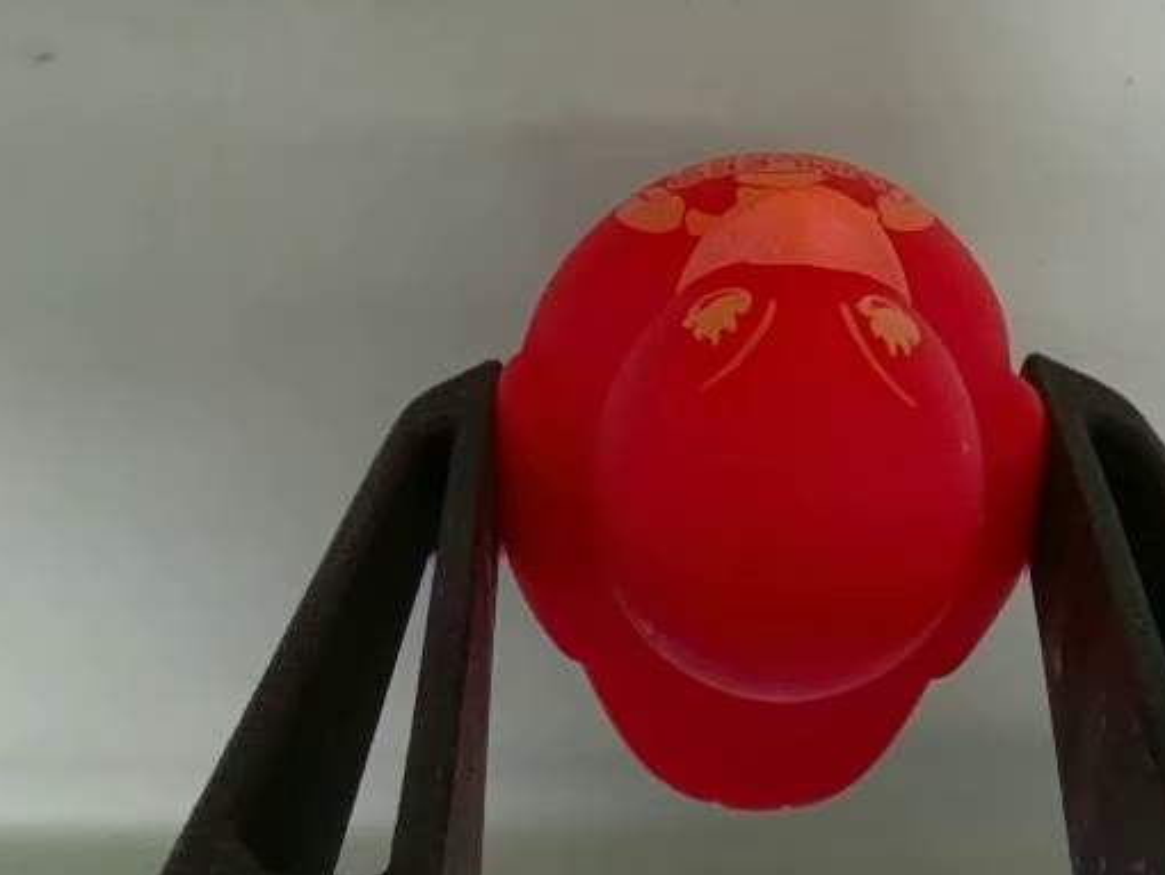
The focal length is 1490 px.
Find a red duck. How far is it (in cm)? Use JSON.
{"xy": [773, 483], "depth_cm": 10.7}
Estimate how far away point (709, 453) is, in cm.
10.7
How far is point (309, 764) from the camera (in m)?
0.10
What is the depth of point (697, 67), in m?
0.13
